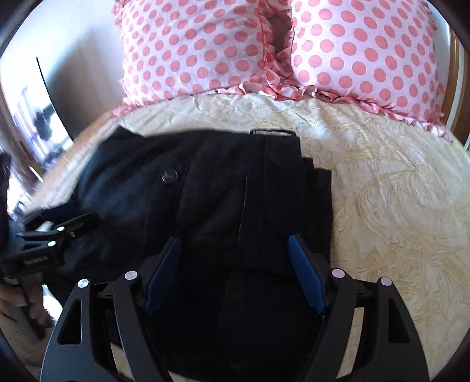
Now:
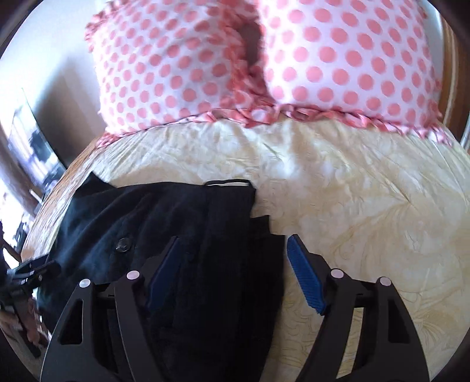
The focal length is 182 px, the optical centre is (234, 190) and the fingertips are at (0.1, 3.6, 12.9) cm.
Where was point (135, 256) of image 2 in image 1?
[187, 185]
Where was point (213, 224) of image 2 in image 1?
[268, 159]
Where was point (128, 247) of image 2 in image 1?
[176, 178]
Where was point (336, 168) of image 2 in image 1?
[357, 136]
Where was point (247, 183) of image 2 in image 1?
[291, 134]
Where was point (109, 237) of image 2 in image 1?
[149, 172]
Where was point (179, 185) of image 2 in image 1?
[224, 132]
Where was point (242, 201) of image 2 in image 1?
[292, 144]
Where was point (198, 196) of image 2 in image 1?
[247, 138]
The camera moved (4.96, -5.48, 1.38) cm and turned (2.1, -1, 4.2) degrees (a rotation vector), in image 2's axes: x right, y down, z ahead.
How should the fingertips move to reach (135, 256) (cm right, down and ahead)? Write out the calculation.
Same point in image 1: (187, 185)
Lens distortion: too large to triangulate
Depth ≈ 13.6 cm
Right of the camera ≈ -8.8 cm
Down from the camera ≈ 5.8 cm
Offset = (right, down, depth) - fingertips = (-8.8, 5.8, 13.6) - (0.1, 3.6, 12.9) = (-8.9, 2.2, 0.7) cm
Is that point where the fingertips would close? no
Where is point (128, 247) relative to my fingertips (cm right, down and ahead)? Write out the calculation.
Same point in image 1: (176, 178)
Lens distortion: too large to triangulate
Depth ≈ 14.4 cm
Right of the camera ≈ -10.0 cm
Down from the camera ≈ 5.3 cm
Offset = (right, down, depth) - fingertips = (-10.0, 5.3, 14.4) - (0.1, 3.6, 12.9) = (-10.1, 1.7, 1.5) cm
Is that point where the fingertips would close? no
